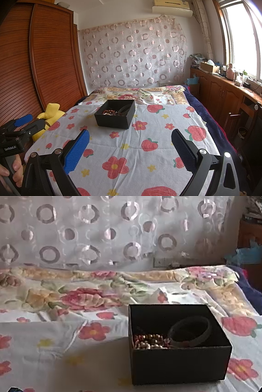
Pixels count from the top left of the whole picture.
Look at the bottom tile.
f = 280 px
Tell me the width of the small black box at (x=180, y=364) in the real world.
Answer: 14.1cm
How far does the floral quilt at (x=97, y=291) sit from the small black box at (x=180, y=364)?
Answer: 100.2cm
